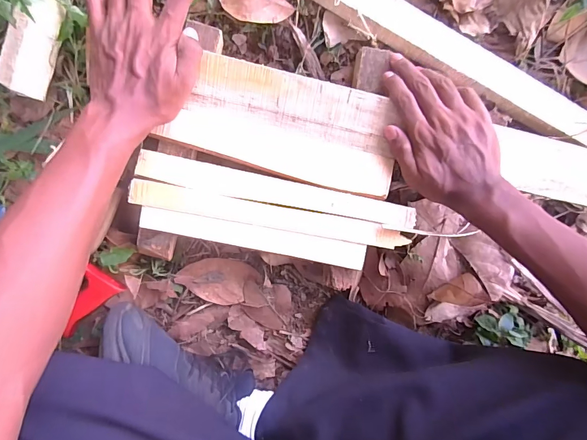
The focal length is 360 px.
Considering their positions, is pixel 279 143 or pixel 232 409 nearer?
pixel 279 143

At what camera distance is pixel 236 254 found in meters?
0.458

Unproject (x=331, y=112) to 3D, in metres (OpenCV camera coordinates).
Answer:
(0.040, -0.112, 0.378)

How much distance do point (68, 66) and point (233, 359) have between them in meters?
0.396

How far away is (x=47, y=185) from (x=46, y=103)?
0.174 m

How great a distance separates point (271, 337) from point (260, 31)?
37.6 cm

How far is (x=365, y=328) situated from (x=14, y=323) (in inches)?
13.08

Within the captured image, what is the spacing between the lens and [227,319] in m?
0.462

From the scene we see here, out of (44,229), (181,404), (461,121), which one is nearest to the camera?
(44,229)

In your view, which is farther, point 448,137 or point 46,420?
point 448,137

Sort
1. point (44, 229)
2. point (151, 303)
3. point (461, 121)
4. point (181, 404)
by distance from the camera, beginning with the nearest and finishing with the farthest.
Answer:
1. point (44, 229)
2. point (461, 121)
3. point (181, 404)
4. point (151, 303)

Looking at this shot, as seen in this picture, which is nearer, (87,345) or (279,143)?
(279,143)

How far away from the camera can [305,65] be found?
15.95 inches

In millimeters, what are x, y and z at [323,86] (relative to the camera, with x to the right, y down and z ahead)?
(30, -136, 369)

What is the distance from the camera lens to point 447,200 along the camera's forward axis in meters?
0.375

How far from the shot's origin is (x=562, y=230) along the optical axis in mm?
317

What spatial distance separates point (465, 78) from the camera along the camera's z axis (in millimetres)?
405

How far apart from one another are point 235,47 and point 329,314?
0.342 meters

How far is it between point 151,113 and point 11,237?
15.9cm

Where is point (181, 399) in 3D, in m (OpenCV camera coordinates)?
(-0.124, 0.199, 0.401)

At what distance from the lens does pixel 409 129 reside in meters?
0.367

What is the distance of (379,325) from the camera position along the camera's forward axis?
41.4cm

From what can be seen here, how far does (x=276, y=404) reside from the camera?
16.90 inches
